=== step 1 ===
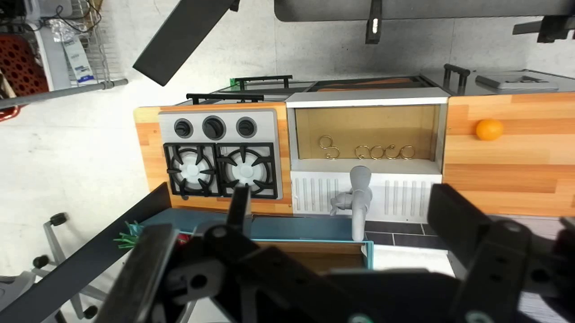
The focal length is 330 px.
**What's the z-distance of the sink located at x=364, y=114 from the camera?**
Approximately 31.2 inches

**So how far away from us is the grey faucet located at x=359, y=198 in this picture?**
Approximately 28.6 inches

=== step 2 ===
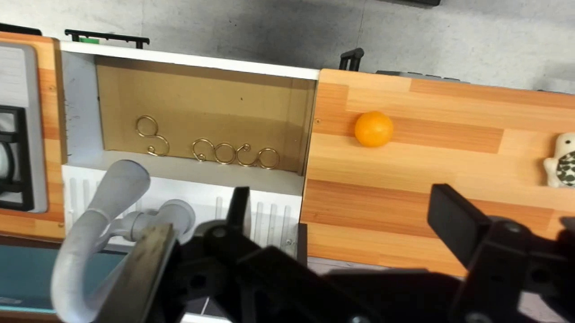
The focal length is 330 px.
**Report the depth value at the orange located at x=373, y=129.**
Approximately 16.2 inches

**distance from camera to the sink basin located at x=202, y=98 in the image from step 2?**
Approximately 19.9 inches

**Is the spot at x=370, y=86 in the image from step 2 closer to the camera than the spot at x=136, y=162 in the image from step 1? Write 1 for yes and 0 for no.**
1

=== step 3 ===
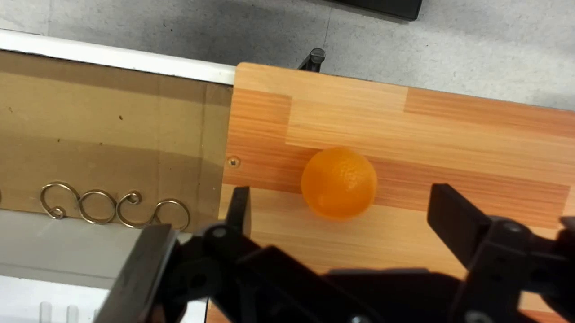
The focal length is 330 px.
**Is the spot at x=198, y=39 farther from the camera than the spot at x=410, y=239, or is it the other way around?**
The spot at x=198, y=39

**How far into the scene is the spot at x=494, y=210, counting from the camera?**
Approximately 8.7 inches

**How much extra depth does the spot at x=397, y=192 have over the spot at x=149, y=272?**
Approximately 5.0 inches

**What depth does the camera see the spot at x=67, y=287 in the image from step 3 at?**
Approximately 9.0 inches

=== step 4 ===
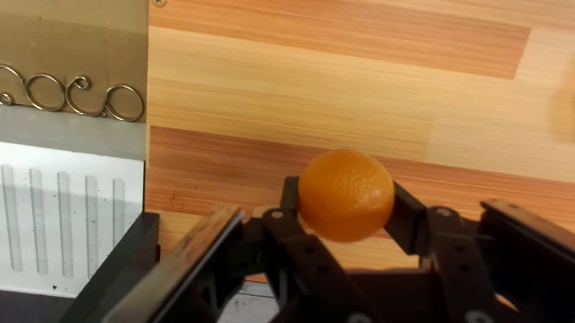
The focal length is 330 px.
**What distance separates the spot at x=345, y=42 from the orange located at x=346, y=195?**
Approximately 4.2 inches

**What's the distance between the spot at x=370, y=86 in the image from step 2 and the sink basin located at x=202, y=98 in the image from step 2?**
Approximately 9.9 inches

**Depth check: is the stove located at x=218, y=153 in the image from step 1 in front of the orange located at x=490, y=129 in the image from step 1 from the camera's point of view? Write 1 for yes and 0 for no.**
0

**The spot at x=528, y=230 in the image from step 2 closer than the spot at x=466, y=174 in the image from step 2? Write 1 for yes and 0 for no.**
1

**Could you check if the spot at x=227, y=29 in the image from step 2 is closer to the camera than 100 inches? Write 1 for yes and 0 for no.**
1

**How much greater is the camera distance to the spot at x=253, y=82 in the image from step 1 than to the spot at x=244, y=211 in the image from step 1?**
Approximately 48.6 inches

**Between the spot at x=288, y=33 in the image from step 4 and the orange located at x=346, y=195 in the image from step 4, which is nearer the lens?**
The orange located at x=346, y=195 in the image from step 4

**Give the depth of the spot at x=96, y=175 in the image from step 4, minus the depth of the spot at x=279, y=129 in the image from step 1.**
-21.9 inches

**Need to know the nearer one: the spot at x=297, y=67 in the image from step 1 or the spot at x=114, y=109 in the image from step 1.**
The spot at x=297, y=67 in the image from step 1

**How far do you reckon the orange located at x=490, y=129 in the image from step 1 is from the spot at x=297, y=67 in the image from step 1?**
Approximately 33.3 inches

